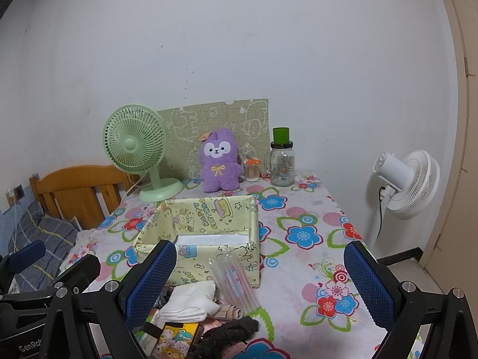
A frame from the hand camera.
To move the white floor fan farther from the frame's centre, would a left or right pan of the camera help?
A: left
B: right
=> A
If a crop box centered on the white floor fan were slid until it was centered on the purple plush toy, would it slide left or right?
A: left
B: right
=> A
